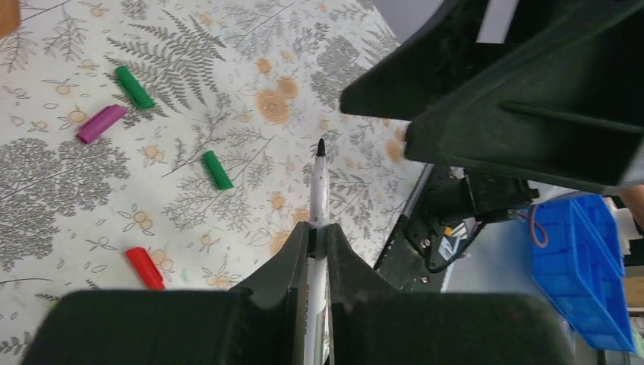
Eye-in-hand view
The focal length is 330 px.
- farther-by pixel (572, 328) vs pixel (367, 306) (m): 0.735
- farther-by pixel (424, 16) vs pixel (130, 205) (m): 0.386
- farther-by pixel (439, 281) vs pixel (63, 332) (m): 0.464
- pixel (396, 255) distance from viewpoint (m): 0.455
